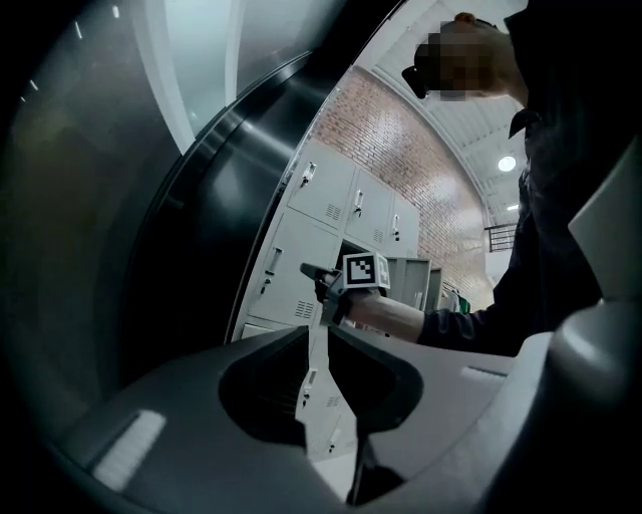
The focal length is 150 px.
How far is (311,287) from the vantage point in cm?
61.6

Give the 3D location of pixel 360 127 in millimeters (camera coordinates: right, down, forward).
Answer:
(470, -1510, 1461)

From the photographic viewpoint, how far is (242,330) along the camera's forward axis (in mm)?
478

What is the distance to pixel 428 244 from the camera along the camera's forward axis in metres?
1.660

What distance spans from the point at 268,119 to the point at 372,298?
0.631 meters

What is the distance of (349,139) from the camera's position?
137.1 centimetres

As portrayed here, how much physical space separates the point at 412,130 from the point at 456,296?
8.909 ft

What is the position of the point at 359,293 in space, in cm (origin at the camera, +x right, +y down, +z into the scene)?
(7.7, 7.8, 29.3)

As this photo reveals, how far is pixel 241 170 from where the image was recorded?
35.7 cm

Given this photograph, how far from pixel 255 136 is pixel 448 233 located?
2.664m

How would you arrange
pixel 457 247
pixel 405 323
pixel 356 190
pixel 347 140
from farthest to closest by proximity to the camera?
pixel 457 247 → pixel 347 140 → pixel 356 190 → pixel 405 323

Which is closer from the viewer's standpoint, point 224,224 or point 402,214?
point 224,224

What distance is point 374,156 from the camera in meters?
1.472

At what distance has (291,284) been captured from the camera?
1.916 ft

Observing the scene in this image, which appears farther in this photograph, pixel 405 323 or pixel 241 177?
pixel 241 177

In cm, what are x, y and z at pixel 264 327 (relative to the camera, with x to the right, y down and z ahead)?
(-21.4, 27.6, 52.1)

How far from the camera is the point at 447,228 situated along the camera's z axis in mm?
1919

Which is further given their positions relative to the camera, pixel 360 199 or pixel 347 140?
pixel 347 140

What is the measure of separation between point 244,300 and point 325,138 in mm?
1538

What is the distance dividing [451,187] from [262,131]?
3310 mm

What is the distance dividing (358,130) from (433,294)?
1.844 metres

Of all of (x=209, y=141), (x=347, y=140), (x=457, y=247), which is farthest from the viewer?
(x=457, y=247)

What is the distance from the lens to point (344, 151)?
1322 millimetres
